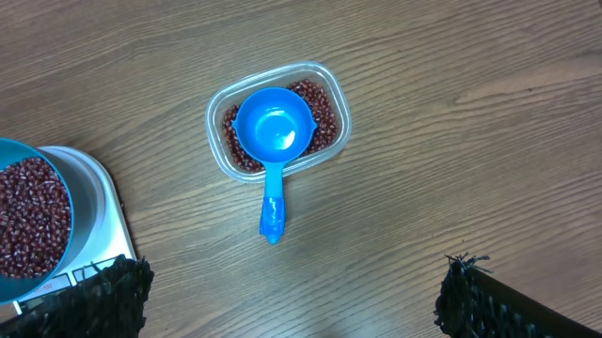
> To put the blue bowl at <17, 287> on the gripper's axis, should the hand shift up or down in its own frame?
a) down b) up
a
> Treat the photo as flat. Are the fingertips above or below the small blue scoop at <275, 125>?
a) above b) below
b
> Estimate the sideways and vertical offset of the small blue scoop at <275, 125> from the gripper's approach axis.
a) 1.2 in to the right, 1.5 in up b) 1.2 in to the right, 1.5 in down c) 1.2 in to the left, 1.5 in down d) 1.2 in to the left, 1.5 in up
c
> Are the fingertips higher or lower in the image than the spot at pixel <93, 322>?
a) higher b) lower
a
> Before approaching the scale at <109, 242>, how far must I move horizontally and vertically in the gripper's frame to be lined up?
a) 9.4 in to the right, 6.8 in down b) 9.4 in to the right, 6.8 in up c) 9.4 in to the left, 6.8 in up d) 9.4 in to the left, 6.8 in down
d
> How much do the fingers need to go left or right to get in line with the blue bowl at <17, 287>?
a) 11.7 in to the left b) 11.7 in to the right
a
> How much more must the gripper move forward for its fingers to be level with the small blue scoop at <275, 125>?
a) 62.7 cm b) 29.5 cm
b
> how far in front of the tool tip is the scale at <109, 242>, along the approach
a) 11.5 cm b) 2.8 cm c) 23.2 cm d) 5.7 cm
c
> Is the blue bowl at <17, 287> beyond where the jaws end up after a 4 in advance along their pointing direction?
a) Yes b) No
a
